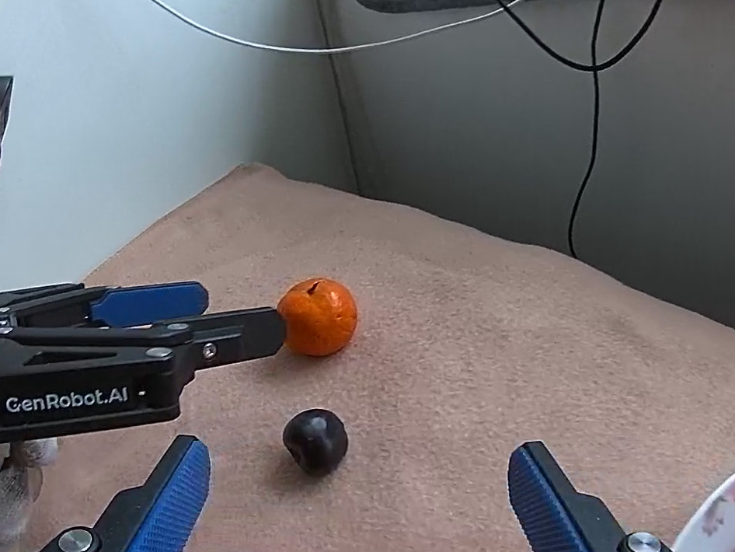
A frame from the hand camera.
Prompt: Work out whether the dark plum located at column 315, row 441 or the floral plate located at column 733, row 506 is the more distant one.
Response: The dark plum.

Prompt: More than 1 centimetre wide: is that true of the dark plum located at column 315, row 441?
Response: Yep.

